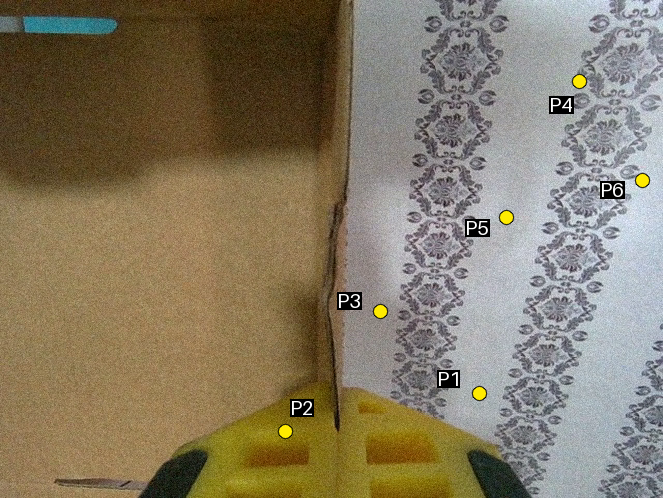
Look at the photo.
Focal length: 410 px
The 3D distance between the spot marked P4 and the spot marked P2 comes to 40.2 centimetres.
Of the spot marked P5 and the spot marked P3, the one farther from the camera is the spot marked P3.
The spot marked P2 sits 7.1 centimetres from the camera.
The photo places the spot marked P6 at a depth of 37.2 centimetres.
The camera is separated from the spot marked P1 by 49.6 centimetres.
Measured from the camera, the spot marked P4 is 35.2 centimetres away.
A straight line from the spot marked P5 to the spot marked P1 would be 22.5 centimetres long.
